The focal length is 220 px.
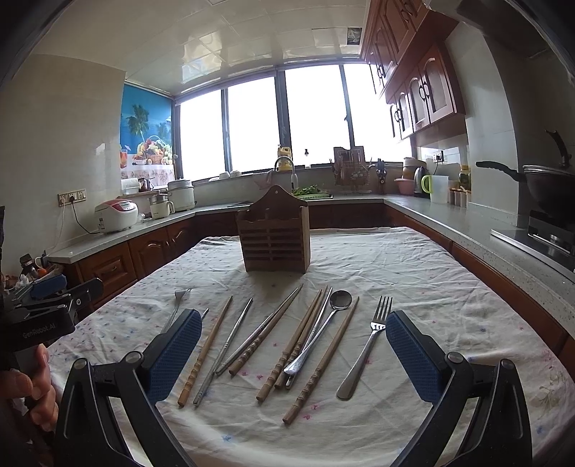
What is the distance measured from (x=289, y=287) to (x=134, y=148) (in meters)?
2.201

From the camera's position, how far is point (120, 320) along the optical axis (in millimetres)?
298

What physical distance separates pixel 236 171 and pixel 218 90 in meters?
1.095

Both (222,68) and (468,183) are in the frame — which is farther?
(222,68)

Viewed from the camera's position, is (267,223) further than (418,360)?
Yes

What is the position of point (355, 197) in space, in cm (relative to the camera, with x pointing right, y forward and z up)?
(45.5, 151.0, 35.3)

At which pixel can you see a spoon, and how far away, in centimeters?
(320, 332), 27.0 centimeters

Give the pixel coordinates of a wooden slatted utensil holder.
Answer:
(275, 233)

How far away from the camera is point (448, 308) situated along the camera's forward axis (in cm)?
26.5

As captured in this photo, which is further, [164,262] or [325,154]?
[325,154]

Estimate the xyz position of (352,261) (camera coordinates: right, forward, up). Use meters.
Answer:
(0.140, 0.499, -0.034)

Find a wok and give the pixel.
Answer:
(546, 183)

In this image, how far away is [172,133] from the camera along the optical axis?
2149mm

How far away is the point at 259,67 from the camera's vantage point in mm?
1833

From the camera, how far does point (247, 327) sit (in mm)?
295

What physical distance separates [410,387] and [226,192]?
88.84 inches

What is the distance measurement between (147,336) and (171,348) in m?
0.273

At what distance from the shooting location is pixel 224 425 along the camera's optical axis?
0.463 ft

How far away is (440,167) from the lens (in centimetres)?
139.3

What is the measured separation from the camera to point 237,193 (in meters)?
2.131
